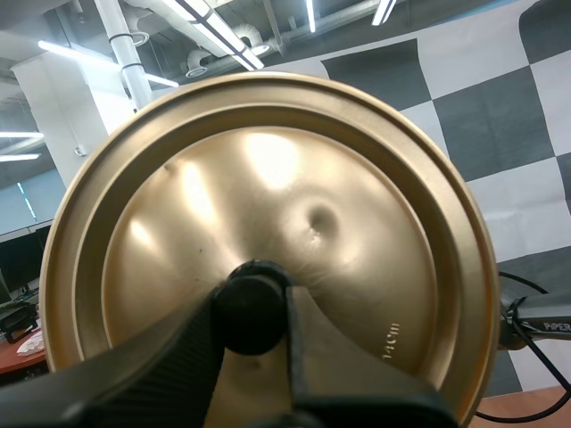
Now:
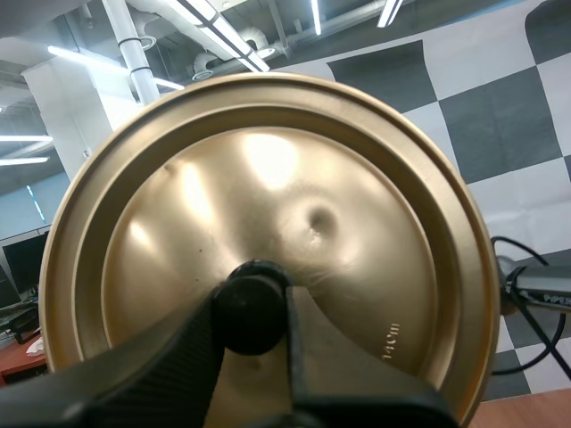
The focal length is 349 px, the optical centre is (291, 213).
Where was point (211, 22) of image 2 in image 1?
[204, 18]
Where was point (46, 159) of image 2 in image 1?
[37, 155]
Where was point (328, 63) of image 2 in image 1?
[323, 61]
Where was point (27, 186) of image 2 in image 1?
[17, 184]
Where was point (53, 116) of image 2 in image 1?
[43, 112]
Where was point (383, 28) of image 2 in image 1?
[377, 27]
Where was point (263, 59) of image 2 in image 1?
[257, 56]
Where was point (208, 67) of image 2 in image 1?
[202, 64]
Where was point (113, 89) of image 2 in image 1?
[106, 85]
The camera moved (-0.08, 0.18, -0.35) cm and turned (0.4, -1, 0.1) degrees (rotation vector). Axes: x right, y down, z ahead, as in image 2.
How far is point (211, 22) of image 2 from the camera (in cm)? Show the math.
Same point in image 1: (204, 18)
Lens distortion: small
Corrected for the turn = (204, 18) rotated by (-0.4, 1, -0.1) degrees = (210, 22)
Parallax in x = 210 − 211 = -1 px, too small to triangulate
Depth by eye ≈ 277.7 cm
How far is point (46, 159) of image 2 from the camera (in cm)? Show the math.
Same point in image 1: (37, 155)
Lens distortion: small
Corrected for the turn = (37, 155) rotated by (-0.4, 1, -0.1) degrees = (46, 159)
Parallax in x = 46 − 46 = 0 px, too small to triangulate
Depth by eye ≈ 432.2 cm
